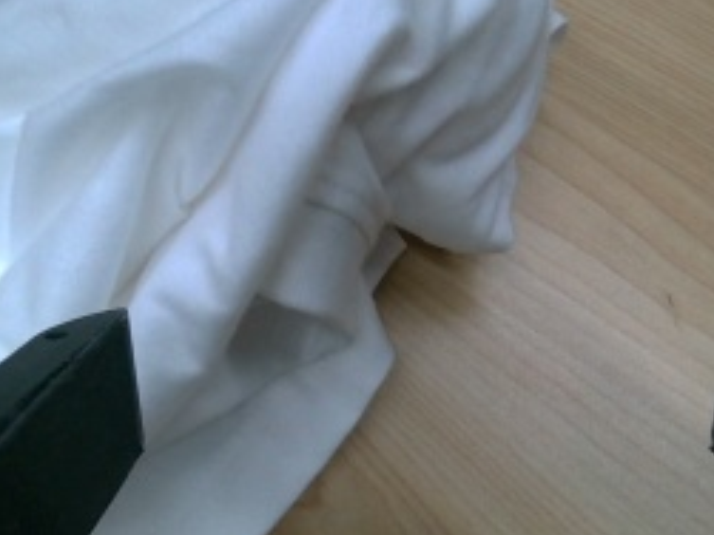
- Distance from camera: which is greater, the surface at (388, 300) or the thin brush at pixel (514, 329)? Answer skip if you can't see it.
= skip
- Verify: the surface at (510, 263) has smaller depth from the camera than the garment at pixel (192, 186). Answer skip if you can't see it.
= No.
